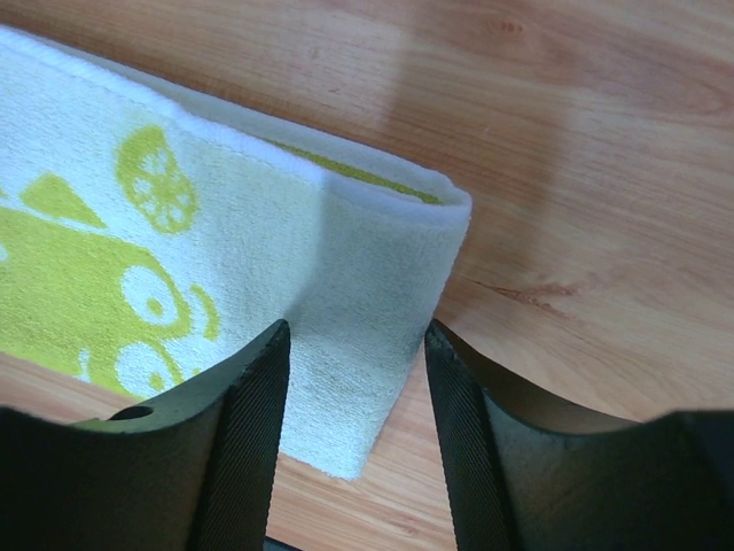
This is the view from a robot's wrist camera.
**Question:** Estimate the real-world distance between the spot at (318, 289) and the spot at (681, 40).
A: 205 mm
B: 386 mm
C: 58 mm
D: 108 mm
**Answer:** D: 108 mm

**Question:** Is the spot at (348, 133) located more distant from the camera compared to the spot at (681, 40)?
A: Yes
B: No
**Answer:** A: Yes

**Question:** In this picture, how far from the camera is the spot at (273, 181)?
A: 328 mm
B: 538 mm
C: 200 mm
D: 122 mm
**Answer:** D: 122 mm

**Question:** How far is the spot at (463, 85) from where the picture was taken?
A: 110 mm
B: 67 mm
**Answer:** A: 110 mm

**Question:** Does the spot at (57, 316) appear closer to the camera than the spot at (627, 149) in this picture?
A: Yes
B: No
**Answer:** B: No

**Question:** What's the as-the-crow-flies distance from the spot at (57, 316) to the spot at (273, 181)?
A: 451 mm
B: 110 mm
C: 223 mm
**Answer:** B: 110 mm

